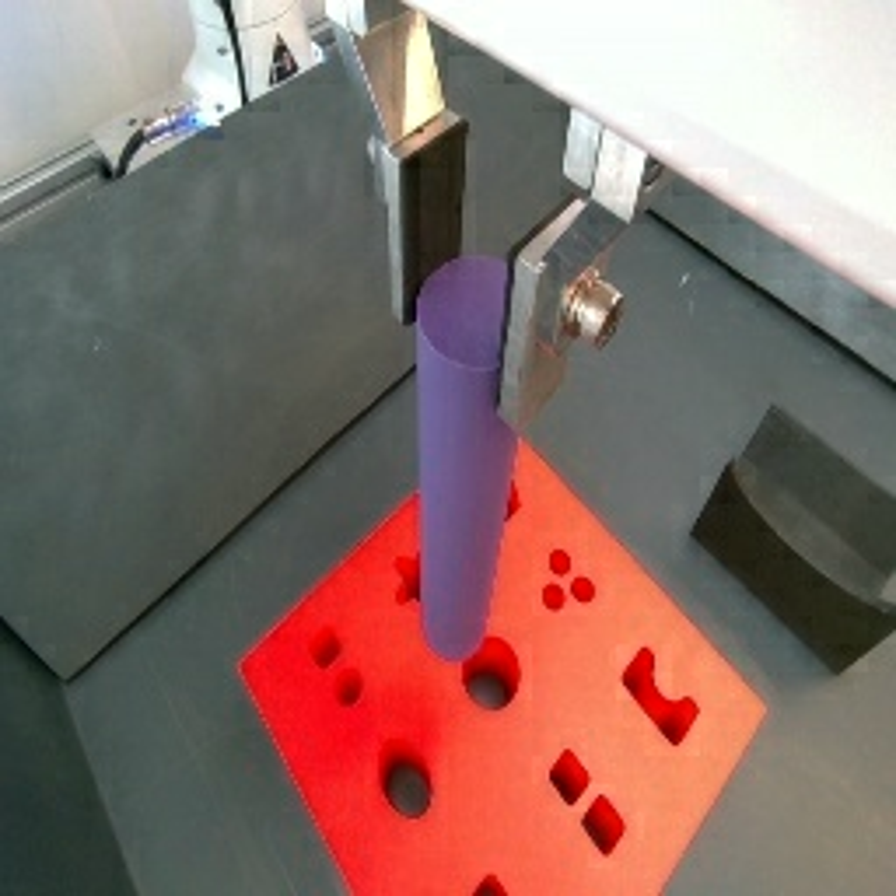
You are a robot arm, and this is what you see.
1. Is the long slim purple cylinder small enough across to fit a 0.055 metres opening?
yep
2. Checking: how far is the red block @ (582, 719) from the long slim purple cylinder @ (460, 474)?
0.205 metres
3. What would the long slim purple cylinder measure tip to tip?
0.145 metres
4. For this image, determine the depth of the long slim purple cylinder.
0.171 metres
